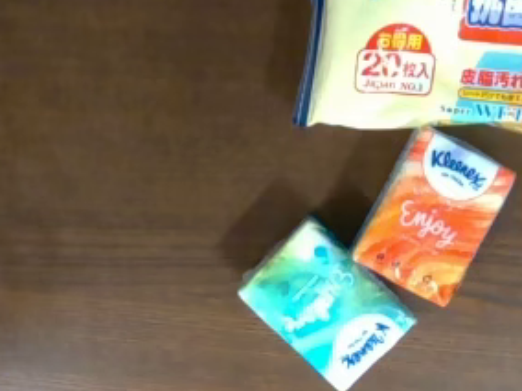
Question: Does the teal pack @ x=329, y=309 fit in 11 centimeters of space side to side? (Y/N)
Answer: Y

Question: To grasp the orange pack @ x=434, y=217, what opening width is needed? Roughly is fine. Use a full sentence.
Answer: Width-wise, the orange pack @ x=434, y=217 comes in at 5 centimeters.

Question: How long would the teal pack @ x=329, y=309 be if I held it up to a ruler? Roughly is fine. Use a full sentence.
Answer: A ruler laid along the teal pack @ x=329, y=309 would read about 7 centimeters.

Question: What depth would a depth sensor at the camera report for the orange pack @ x=434, y=217? Roughly is fine. Use a full sentence.
Answer: The camera is separated from the orange pack @ x=434, y=217 by 29 centimeters.

Question: From the image, estimate how long the orange pack @ x=434, y=217 really is. Roughly is fine. Use a full sentence.
Answer: The span of the orange pack @ x=434, y=217 along its longest direction is 7 centimeters.

Question: what is distance between the teal pack @ x=329, y=309 and the orange pack @ x=434, y=217
Roughly is fine. Use a full sentence.
Answer: The orange pack @ x=434, y=217 lies at a distance from the teal pack @ x=329, y=309 of about 7 centimeters.

